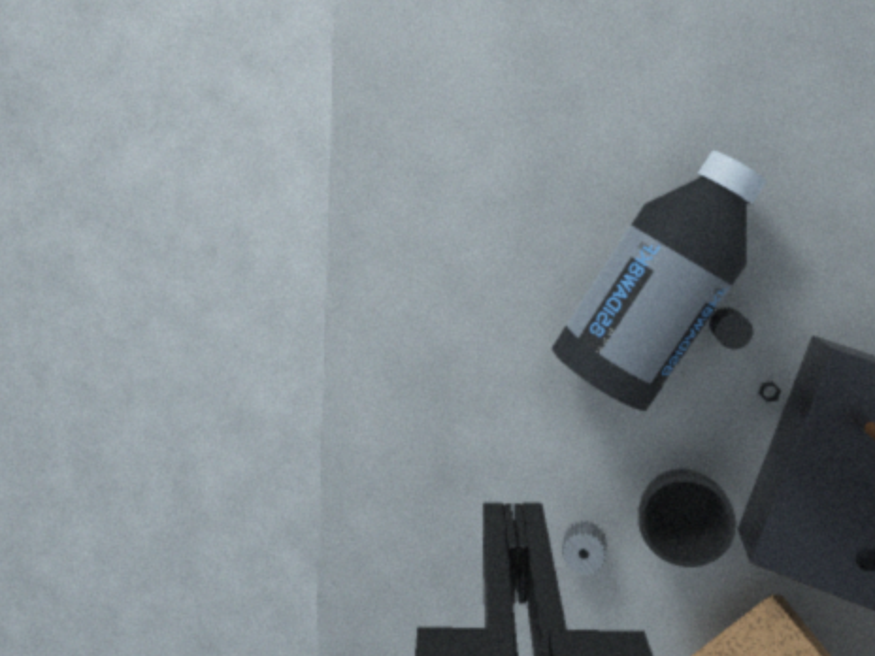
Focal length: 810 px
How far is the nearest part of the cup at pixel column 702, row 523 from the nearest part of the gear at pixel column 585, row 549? Roughly 2.4 centimeters.
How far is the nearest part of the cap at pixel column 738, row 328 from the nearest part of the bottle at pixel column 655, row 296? Roughly 0.4 centimeters.
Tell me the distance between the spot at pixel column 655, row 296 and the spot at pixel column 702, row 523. Roughly 14.2 centimeters.
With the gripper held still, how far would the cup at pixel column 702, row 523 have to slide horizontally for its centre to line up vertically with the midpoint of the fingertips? Roughly 10.6 centimeters.
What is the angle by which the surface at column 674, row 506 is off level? Roughly 0 deg.
